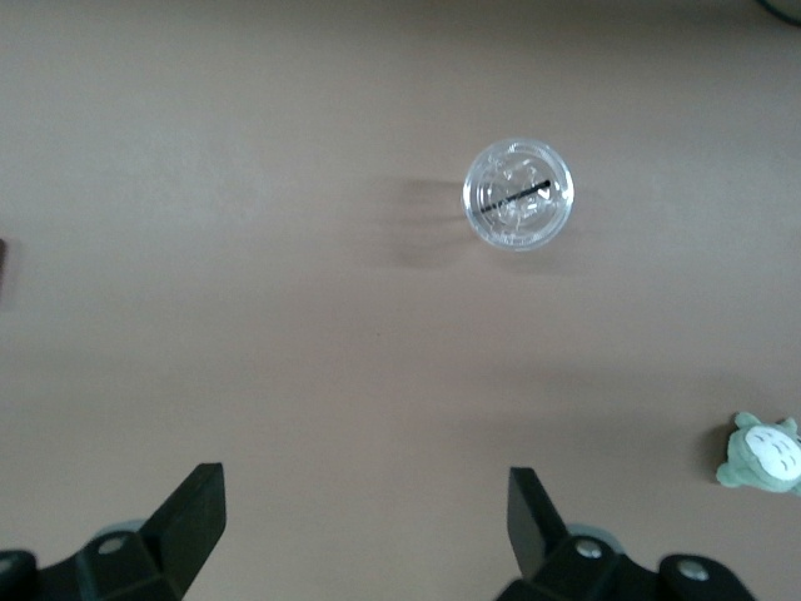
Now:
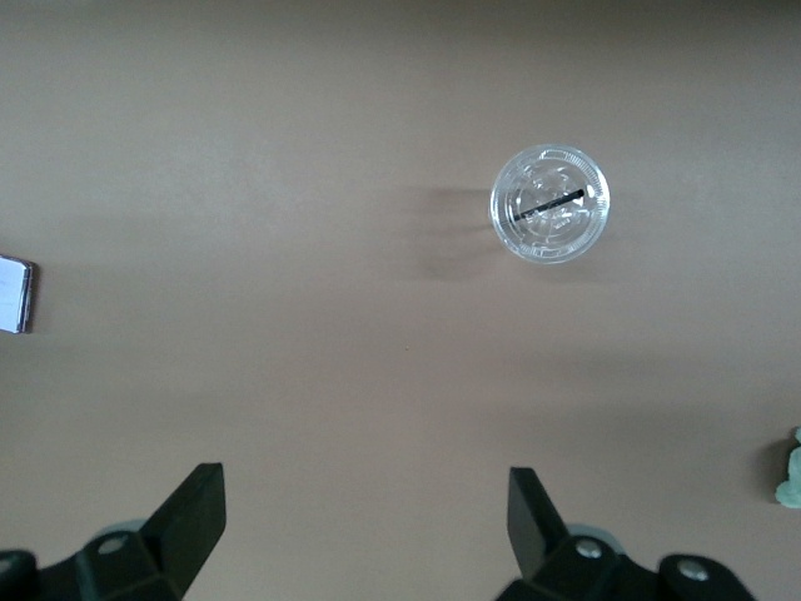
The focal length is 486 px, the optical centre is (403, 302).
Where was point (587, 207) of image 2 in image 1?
[553, 199]
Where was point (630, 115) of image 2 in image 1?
[594, 118]
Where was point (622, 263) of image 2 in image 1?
[584, 257]
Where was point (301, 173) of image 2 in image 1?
[279, 159]
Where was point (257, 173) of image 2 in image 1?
[235, 157]
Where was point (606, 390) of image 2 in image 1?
[566, 376]
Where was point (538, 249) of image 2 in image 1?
[507, 237]
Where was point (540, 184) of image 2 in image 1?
[509, 175]
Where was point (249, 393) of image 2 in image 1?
[221, 375]
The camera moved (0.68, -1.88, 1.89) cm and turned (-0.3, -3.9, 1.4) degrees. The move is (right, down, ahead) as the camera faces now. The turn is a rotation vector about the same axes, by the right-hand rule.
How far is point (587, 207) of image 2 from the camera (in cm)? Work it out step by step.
Match in image 1: (553, 199)
Lens distortion: small
Without the rotation = (553, 199) rotated by (0.3, 3.9, -1.4) degrees = (588, 190)
Disparity in y = 190 − 207 = -17 px
Pixels from centre = 190 − 302 = -112 px
Depth = (focal length × move down − pixels from centre × move ahead) / disparity = (486 × (-1.88) − (-112) × 1.89) / (-17) = (-913.68 − (-211.68)) / (-17) = -702 / (-17) = 41.3 cm
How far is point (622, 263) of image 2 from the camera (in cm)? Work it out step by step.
Match in image 1: (584, 257)
Lens distortion: small
Without the rotation = (584, 257) rotated by (0.3, 3.9, -1.4) degrees = (622, 248)
Disparity in y = 248 − 263 = -15 px
Pixels from centre = 248 − 302 = -54 px
Depth = (focal length × move down − pixels from centre × move ahead) / disparity = (486 × (-1.88) − (-54) × 1.89) / (-15) = (-913.68 − (-102.06)) / (-15) = -811.62 / (-15) = 54.1 cm
